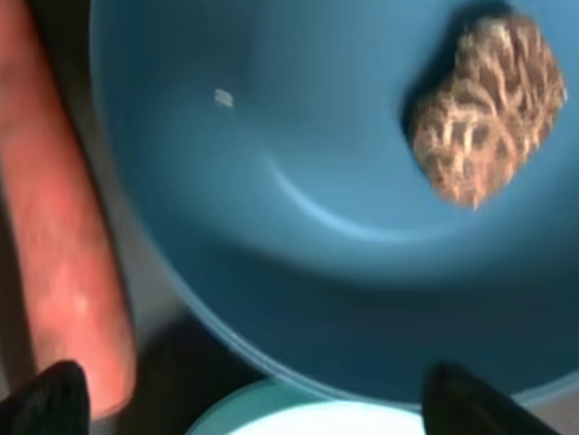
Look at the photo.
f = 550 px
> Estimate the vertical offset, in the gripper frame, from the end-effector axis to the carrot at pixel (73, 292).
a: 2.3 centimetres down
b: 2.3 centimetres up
a
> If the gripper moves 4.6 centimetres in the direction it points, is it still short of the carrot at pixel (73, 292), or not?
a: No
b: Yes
b
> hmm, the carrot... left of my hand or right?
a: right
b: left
b
